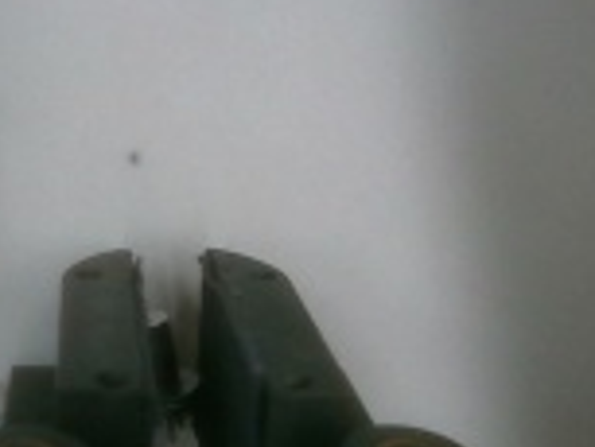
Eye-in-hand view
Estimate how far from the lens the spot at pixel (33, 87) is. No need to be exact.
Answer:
The camera is 107 mm from the spot at pixel (33, 87).
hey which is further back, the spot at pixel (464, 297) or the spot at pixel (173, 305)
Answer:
The spot at pixel (464, 297).
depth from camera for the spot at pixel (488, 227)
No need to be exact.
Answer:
The depth is 123 mm.
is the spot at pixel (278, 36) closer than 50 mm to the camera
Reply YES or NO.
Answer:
NO
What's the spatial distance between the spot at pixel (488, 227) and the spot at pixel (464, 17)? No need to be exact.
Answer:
Close to 29 mm.
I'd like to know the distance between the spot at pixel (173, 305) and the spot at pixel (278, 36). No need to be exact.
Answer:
Straight line: 41 mm.
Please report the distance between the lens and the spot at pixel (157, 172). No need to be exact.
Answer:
Around 111 mm.
